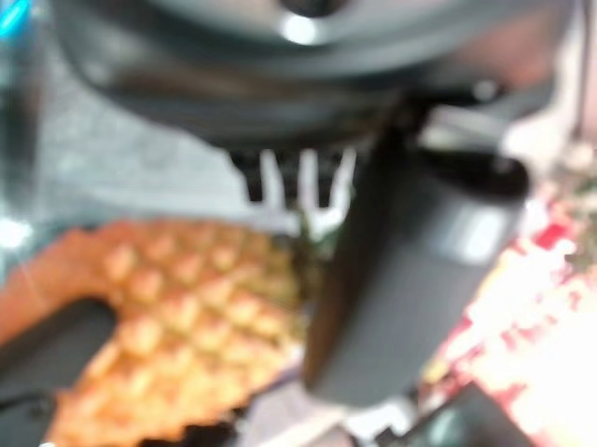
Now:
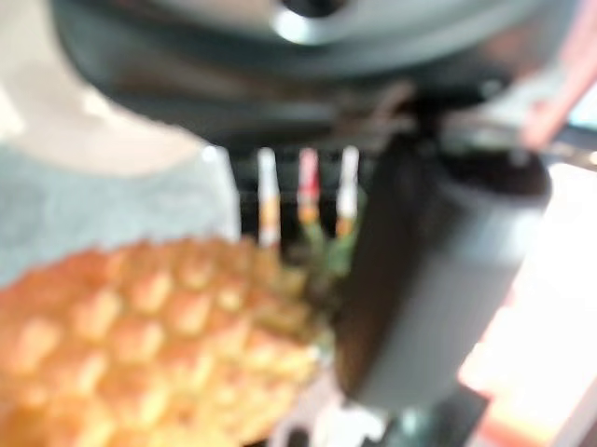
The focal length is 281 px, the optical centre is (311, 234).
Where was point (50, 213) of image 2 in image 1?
[184, 146]
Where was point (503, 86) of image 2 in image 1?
on the gripper
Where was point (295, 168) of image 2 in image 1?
on the gripper
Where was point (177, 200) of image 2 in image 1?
hidden
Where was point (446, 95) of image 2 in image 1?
on the gripper
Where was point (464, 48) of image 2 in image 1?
on the gripper
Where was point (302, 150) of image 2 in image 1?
on the gripper
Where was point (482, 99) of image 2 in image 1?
on the gripper
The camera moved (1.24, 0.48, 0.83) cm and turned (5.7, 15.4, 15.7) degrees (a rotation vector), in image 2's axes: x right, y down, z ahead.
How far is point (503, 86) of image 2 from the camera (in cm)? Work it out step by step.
Same point in image 1: it moves with the camera, so can't triangulate
Depth ~ 4.9 cm
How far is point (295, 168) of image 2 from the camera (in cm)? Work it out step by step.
Same point in image 1: it moves with the camera, so can't triangulate
Depth ~ 12.8 cm
